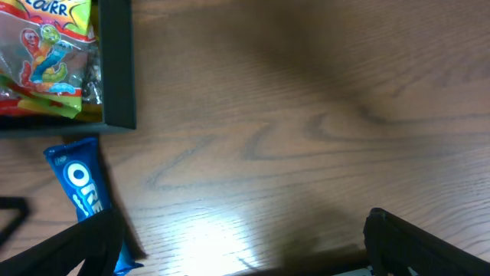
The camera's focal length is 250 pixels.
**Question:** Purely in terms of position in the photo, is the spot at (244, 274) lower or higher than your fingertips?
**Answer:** Lower.

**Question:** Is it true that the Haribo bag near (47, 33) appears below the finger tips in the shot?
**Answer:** No.

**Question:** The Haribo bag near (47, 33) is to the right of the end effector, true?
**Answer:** No.

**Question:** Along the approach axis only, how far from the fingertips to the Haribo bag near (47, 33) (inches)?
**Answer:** 8.0in.

